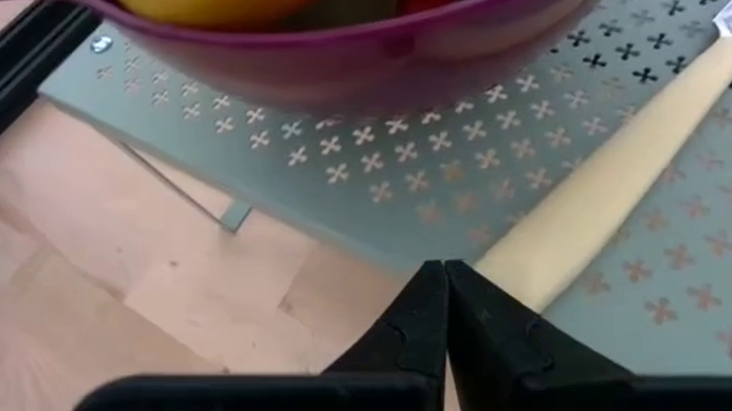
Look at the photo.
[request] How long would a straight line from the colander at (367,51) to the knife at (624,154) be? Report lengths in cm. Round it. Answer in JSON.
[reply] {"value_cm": 9}
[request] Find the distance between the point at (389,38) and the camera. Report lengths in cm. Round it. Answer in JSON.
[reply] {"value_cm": 7}
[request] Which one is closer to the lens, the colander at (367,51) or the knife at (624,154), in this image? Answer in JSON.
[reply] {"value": "colander"}
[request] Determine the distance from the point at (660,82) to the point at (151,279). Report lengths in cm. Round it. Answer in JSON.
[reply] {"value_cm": 31}
